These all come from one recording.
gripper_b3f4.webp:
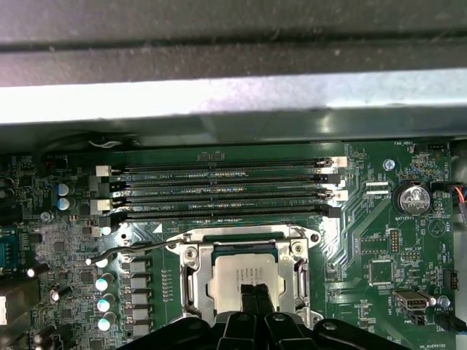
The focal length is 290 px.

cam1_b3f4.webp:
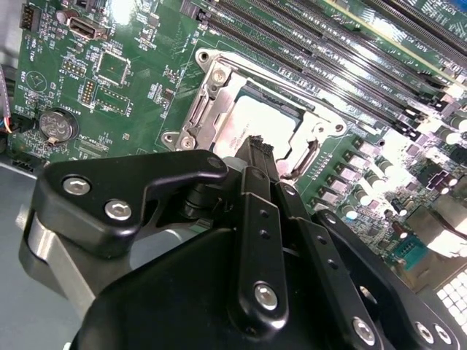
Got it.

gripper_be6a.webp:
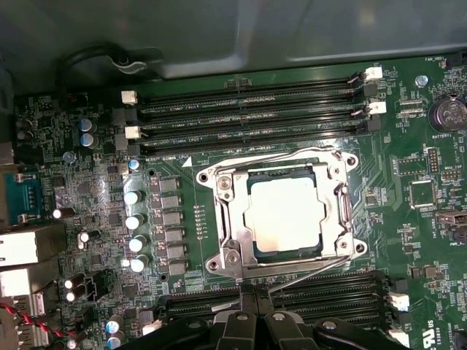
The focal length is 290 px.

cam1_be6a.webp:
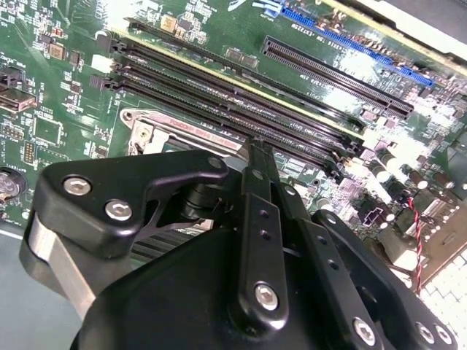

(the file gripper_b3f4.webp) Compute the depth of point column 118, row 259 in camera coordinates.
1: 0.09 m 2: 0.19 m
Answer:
2
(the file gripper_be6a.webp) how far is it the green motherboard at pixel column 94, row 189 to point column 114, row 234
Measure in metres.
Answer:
0.03 m.
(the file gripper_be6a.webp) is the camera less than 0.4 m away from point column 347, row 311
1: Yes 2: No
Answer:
1
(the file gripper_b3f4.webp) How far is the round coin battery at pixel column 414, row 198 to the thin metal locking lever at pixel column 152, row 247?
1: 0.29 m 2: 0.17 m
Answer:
2
